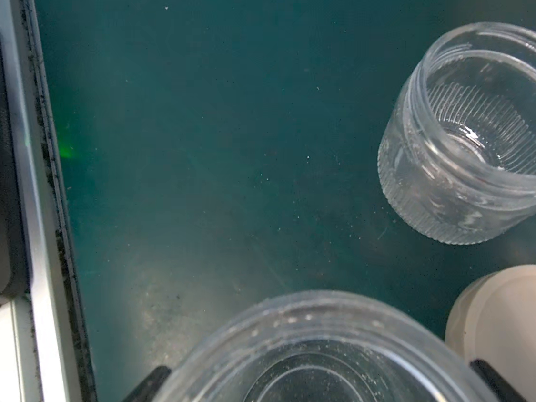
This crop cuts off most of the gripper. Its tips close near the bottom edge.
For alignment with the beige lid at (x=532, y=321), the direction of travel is right.
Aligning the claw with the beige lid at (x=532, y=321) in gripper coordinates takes 10.2 cm to the right and 2.3 cm down.
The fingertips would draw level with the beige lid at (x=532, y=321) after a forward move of 4.7 cm.
